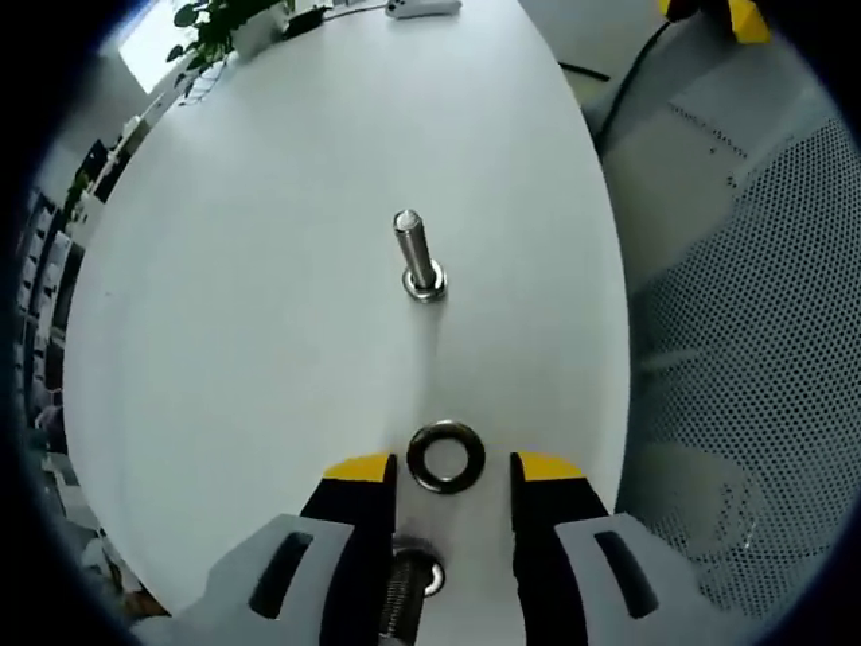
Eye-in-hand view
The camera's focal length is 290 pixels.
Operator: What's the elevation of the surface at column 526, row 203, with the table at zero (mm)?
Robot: 0 millimeters
